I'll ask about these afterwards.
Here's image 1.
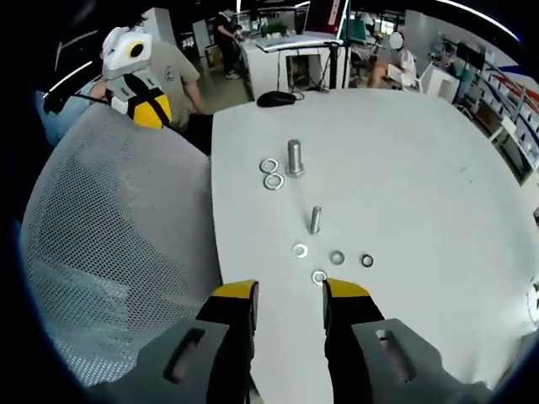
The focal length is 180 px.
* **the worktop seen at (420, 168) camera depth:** 292 mm
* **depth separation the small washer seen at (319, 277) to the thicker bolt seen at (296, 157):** 58 mm
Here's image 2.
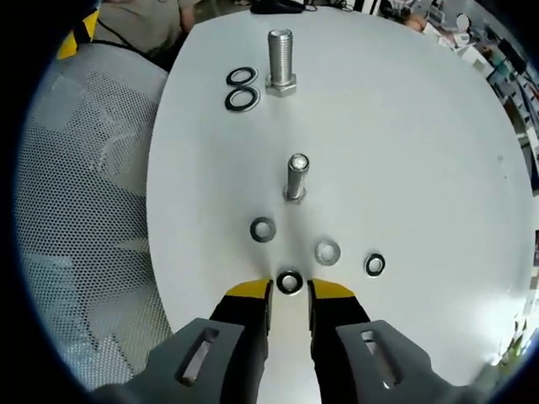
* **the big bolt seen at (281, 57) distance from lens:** 109 mm
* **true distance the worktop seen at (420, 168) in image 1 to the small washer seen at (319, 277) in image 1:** 313 mm
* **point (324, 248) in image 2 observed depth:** 128 mm
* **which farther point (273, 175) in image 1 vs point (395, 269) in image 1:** point (273, 175) in image 1
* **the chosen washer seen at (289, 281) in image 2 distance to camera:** 124 mm
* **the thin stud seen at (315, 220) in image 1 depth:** 211 mm
